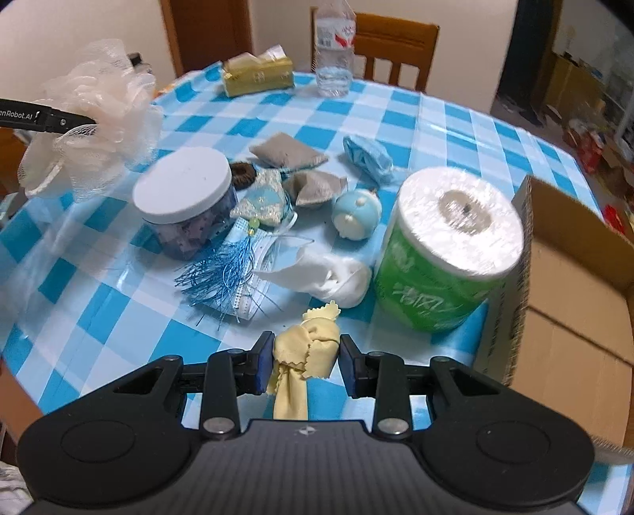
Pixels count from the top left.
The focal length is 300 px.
The blue plush ball at [357, 212] less wide than 1.8 cm? no
How much distance separates the camera from the white cloth at [333, 277]? Round it. 23 cm
how far the white cloth at [333, 277] from the yellow cloth at [307, 349]
Round it. 10 cm
Depth check: which is nearer the camera, the white-lidded jar at [184, 202] or the green-wrapped toilet roll at [448, 246]? the green-wrapped toilet roll
What is the depth value of the gold tissue pack at [258, 75]? Round it. 45 cm
